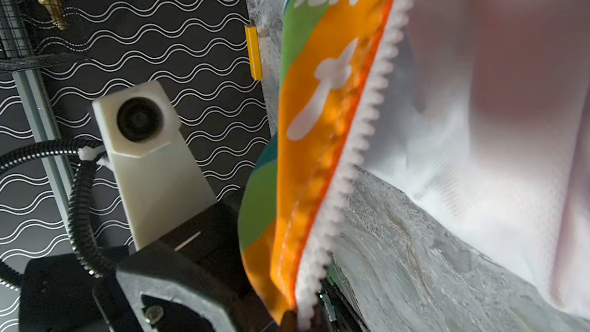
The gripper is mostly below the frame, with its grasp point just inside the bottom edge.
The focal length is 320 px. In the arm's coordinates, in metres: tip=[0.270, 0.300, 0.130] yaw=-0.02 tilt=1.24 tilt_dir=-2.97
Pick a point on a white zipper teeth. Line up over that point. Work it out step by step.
White zipper teeth: at (383, 62)
Spot straight below the gripper: (543, 230)
Error right in the image ≈ -0.030 m
Error up in the image ≈ 0.059 m
Image right, in the arm's axes = (cos(yaw), sin(yaw)) = (cos(-0.02), sin(-0.02)) = (1.000, -0.020)
Image up, in the arm's axes = (-sin(yaw), cos(yaw)) = (0.020, 1.000)
Move = error right · image right + error up · image up = -0.030 · (1.000, -0.020) + 0.059 · (0.020, 1.000) = (-0.029, 0.060) m
New position = tip + move = (0.270, 0.300) + (-0.029, 0.060) = (0.241, 0.360) m
Distance to move = √((-0.029)² + 0.060²) = 0.067 m
Lined up before the move (within 0.02 m)? 0.067 ≥ 0.02, so no
